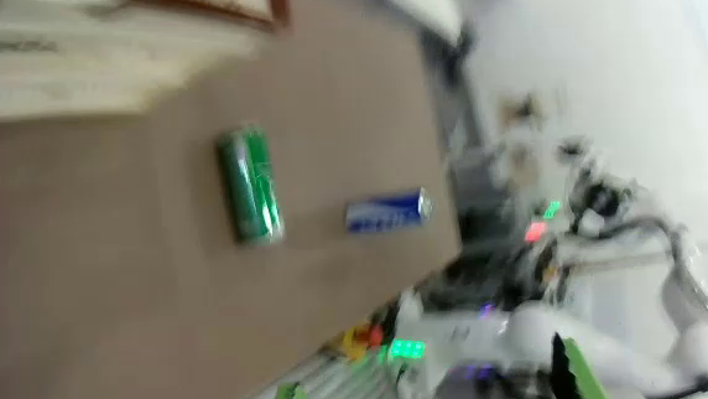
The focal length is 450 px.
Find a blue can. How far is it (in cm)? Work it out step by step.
Location: (389, 212)
Edges: (345, 221), (431, 205)
Size in pixels = sqrt((431 - 345)**2 + (221 - 205)**2) = 87 px
True size ~ 13.9 cm
Distance = focal length * true size / size in pixels = 450 * 13.9 / 87 = 71.9 cm
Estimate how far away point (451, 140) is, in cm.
371.4
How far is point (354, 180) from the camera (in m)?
0.725
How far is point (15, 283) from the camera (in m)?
0.265
